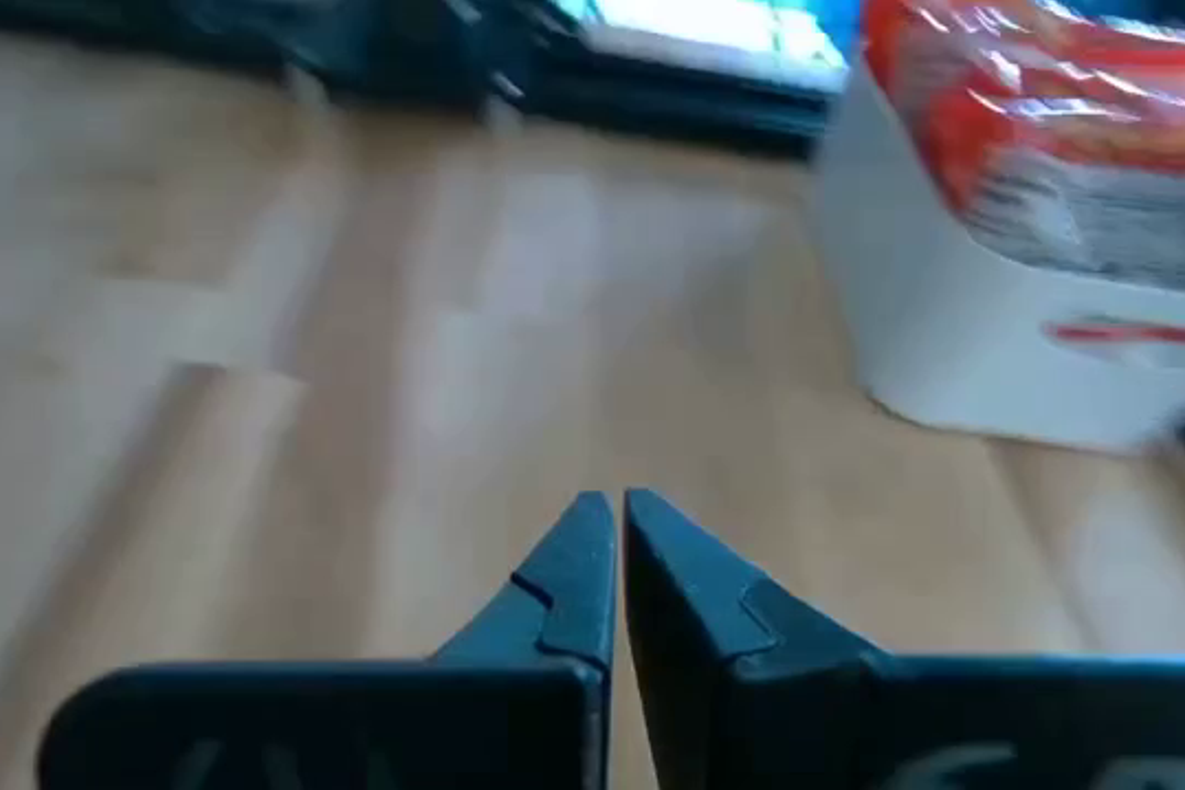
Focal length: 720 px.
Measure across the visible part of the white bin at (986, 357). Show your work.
Physical size ≈ 17.9 cm
Opposite edges: (815, 197), (1174, 423)
Apparent size = √((1174 - 815)² + (423 - 197)²) = 424 px
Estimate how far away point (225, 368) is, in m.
0.251
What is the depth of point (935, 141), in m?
0.258
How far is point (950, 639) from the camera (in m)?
0.222
